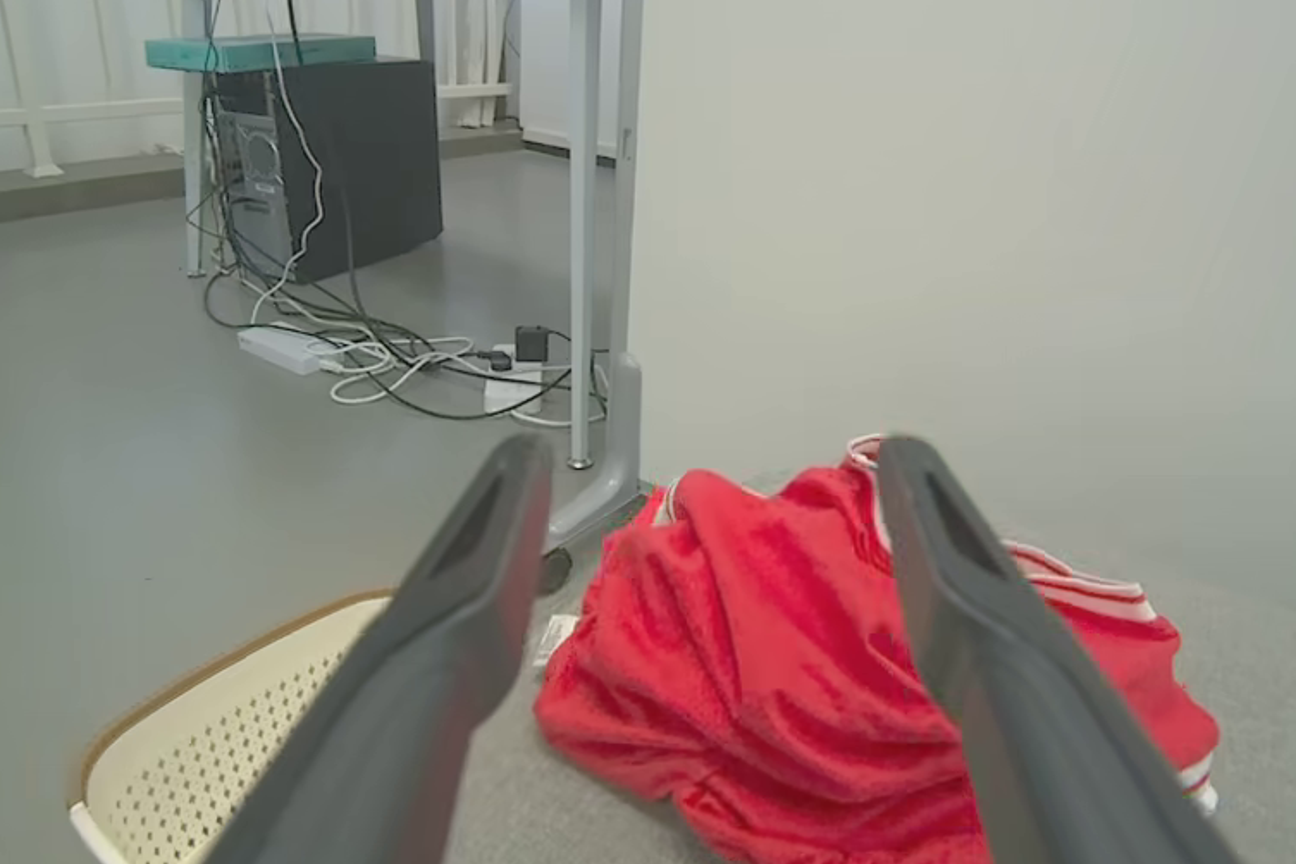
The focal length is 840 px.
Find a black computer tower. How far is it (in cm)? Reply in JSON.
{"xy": [364, 102], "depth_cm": 182.8}
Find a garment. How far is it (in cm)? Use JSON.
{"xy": [737, 699], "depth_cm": 28.0}
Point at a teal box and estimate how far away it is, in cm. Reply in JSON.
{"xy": [233, 54], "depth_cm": 155.5}
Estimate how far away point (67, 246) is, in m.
2.118
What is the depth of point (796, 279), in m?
0.883
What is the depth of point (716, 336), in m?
0.963
